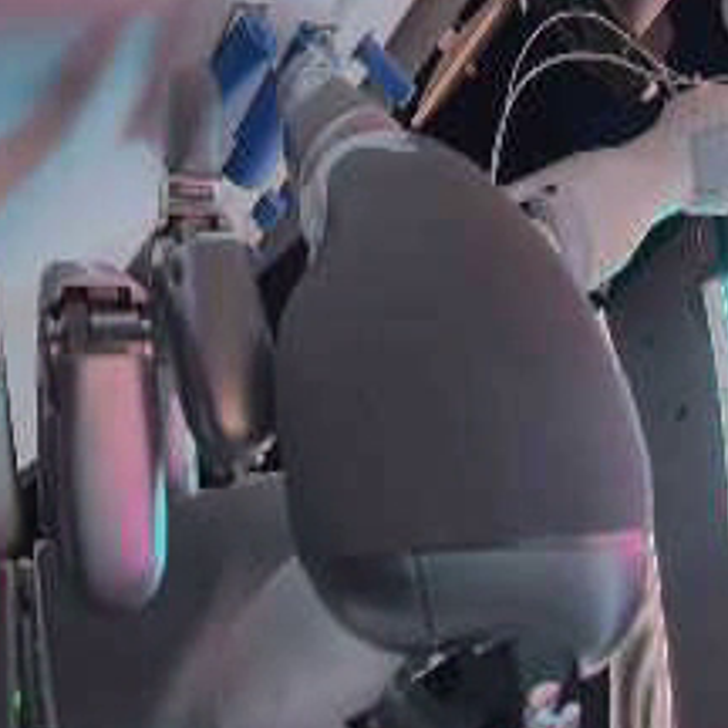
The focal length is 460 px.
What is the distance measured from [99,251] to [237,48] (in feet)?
0.297

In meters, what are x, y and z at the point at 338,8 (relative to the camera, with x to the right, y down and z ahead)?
(-0.008, -0.137, 0.191)

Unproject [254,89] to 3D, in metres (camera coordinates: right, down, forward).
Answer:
(-0.037, -0.076, 0.142)

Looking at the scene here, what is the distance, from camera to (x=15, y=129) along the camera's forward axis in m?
0.079

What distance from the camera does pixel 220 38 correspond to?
0.409ft

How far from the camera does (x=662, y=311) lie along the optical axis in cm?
262.7

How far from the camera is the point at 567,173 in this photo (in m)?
0.432

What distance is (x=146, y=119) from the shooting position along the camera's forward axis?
4.92 inches

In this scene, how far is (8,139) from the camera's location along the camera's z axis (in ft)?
0.260

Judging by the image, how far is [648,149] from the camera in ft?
1.505

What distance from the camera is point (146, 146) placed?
0.137m

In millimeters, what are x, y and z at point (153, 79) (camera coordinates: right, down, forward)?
(-62, -67, 113)

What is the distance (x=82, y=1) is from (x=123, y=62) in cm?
2.5

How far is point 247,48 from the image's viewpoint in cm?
12.2

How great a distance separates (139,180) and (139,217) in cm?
2.6
